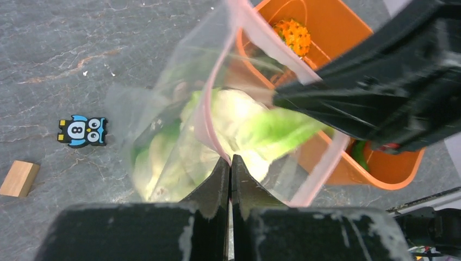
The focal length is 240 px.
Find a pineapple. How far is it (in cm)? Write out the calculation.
Pixel: (290, 30)
Endpoints: (280, 20), (309, 48)
Size in pixels = sqrt((309 - 280)^2 + (48 - 20)^2) = 40 px
True size: about 8.0 cm
Depth = focal length * true size / size in pixels = 240 * 8.0 / 40 = 48.0 cm
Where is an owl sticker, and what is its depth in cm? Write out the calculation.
Pixel: (83, 131)
Endpoints: (80, 147), (83, 116)
Size in pixels = sqrt((83 - 80)^2 + (147 - 116)^2) = 31 px
True size: about 5.2 cm
Depth = focal length * true size / size in pixels = 240 * 5.2 / 31 = 40.3 cm
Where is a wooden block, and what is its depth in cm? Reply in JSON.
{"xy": [16, 185], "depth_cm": 33.5}
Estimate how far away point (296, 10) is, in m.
0.494
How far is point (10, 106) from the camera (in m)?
0.381
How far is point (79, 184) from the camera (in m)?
0.379
